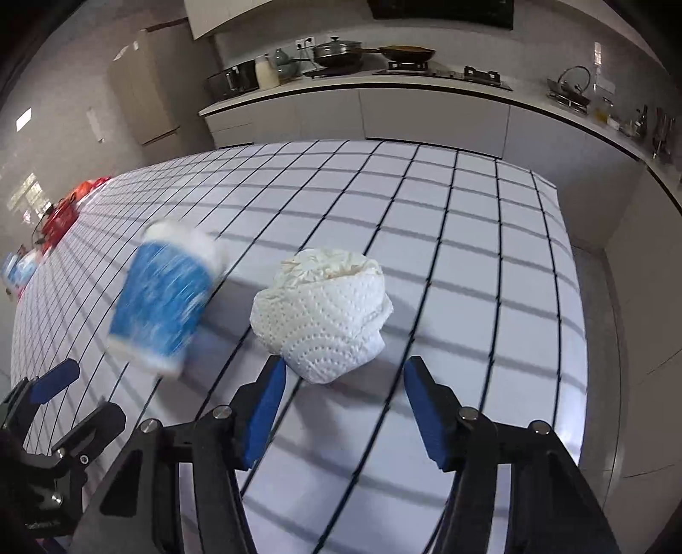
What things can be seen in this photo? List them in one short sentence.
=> There is a crumpled paper towel, a blue and white cup-shaped object, a checked table, gripper fingers, pans, a stove, a kettle, and kitchen cabinets.
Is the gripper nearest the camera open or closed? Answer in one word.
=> Open
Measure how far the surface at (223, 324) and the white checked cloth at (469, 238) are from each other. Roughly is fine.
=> 18 cm
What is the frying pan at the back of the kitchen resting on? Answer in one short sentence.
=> The frying pan is resting on a stove burner on the counter.
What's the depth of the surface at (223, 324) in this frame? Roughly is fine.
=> 16 cm
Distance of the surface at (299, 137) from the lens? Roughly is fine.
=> 143 cm
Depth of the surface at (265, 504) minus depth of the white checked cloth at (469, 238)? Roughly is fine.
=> -8 cm
